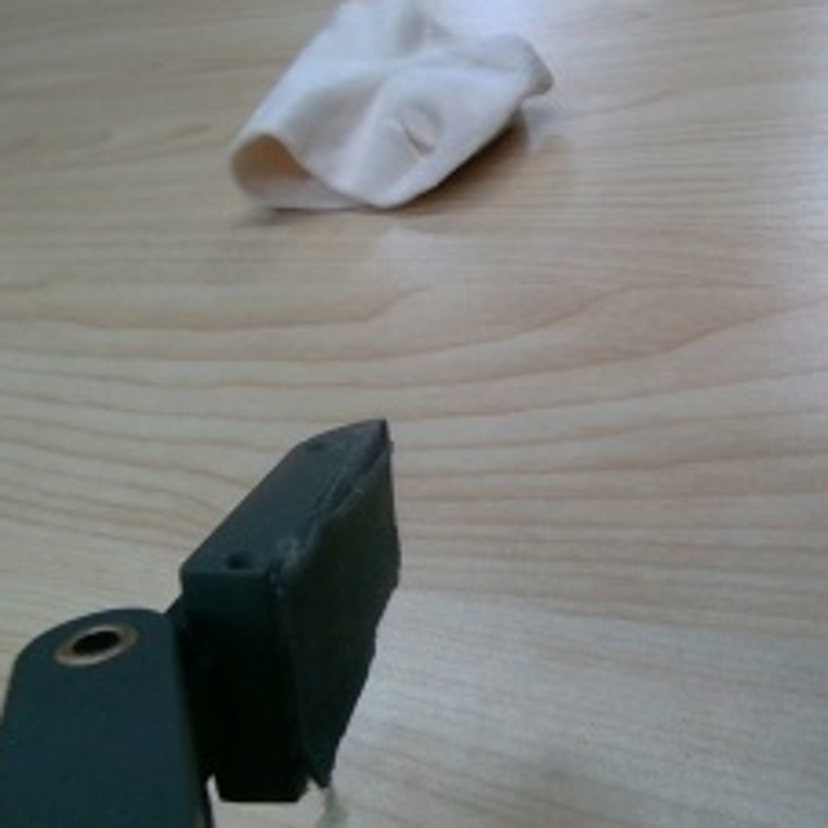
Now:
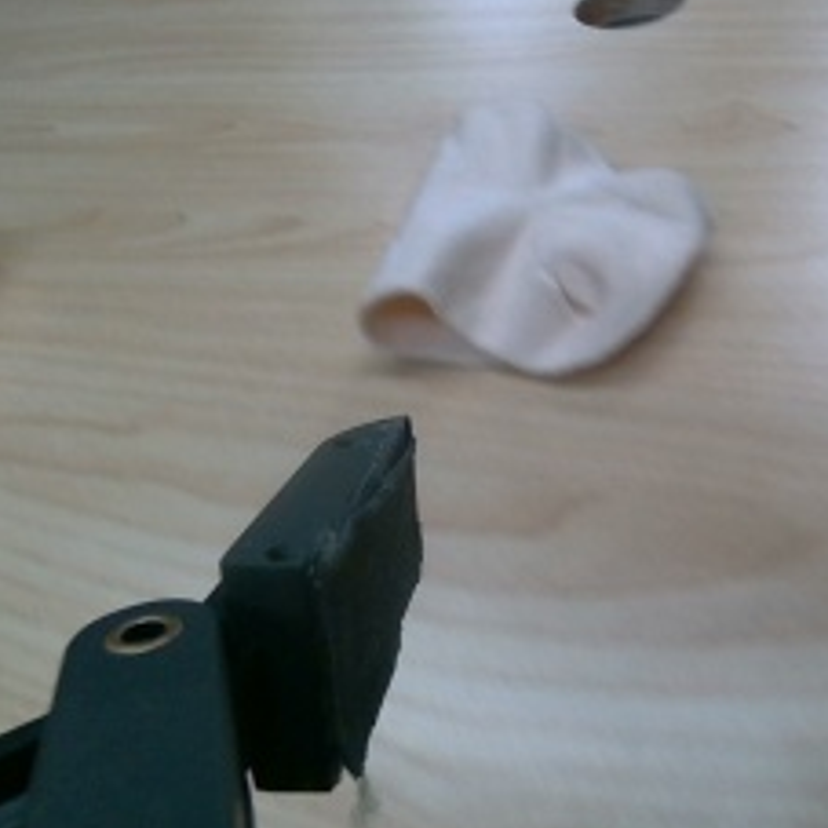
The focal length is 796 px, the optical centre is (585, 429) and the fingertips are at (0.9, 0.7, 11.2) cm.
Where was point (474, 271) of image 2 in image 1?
[334, 125]
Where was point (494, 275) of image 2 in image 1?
[353, 129]
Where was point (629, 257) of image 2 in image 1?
[464, 99]
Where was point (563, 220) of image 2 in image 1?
[413, 78]
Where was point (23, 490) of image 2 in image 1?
out of view
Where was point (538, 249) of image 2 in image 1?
[388, 102]
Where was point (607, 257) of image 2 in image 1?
[444, 99]
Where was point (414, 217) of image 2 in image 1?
[282, 81]
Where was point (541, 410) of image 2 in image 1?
[389, 237]
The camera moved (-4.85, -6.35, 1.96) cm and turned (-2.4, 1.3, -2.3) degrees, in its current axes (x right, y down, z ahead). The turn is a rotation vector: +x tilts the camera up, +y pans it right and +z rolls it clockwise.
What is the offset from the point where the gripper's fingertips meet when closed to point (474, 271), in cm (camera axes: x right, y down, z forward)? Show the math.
Same point in image 1: (334, 125)
Lens distortion: small
With the camera's turn undone = (334, 125) rotated by (2.4, -1.3, 2.3) degrees = (323, 73)
Parallax in y = 73 - 271 = -198 px
Pixels from centre = 73 - 429 = -356 px
Depth = (focal length · move down - pixels from centre · move ahead) / parallax = (796 · (-6.35) - (-356) · 1.96) / (-198) = (-5054.6 - (-697.76)) / (-198) = -4356.84 / (-198) = 22.0 cm
Right of the camera = (x - centre x) · depth / focal length = (474 - 585) · 22.0 / 796 = -3.1 cm
Down from the camera = (y - centre y) · depth / focal length = (271 - 429) · 22.0 / 796 = -4.4 cm
From the fingertips = (right, down, depth) - fingertips = (-3.1, -4.4, 22.0) - (0.9, 0.7, 11.2) = (-4.0, -5.1, 10.8) cm
Would the fingertips close on that exact spot? no
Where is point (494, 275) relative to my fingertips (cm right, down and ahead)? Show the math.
Same point in image 1: (353, 129)
Lens distortion: small
With the camera's turn undone = (353, 129) rotated by (2.4, -1.3, 2.3) degrees = (342, 78)
Parallax in y = 78 - 275 = -197 px
Pixels from centre = 78 - 429 = -351 px
Depth = (focal length · move down - pixels from centre · move ahead) / parallax = (796 · (-6.35) - (-351) · 1.96) / (-197) = (-5054.6 - (-687.96)) / (-197) = -4366.64 / (-197) = 22.2 cm
Right of the camera = (x - centre x) · depth / focal length = (494 - 585) · 22.2 / 796 = -2.5 cm
Down from the camera = (y - centre y) · depth / focal length = (275 - 429) · 22.2 / 796 = -4.3 cm
From the fingertips = (right, down, depth) - fingertips = (-2.5, -4.3, 22.2) - (0.9, 0.7, 11.2) = (-3.4, -5.0, 11.0) cm
Would the fingertips close on that exact spot? no
